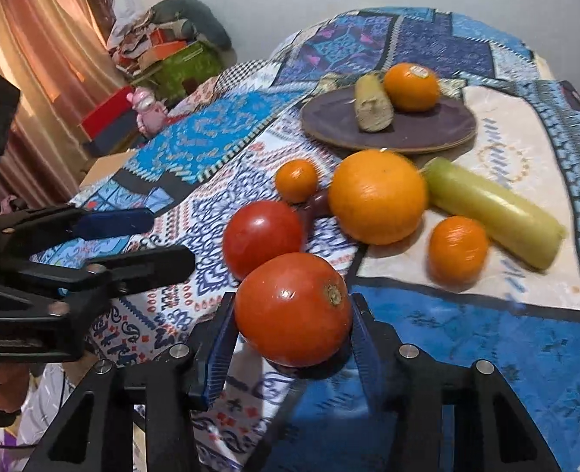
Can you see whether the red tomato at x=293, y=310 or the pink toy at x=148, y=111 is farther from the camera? the pink toy
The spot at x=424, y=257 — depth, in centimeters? 14.7 centimeters
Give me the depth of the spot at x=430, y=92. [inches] 9.0 inches
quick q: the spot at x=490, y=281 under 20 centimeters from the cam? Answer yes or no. yes
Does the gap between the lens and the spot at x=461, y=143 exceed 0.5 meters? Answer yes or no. no
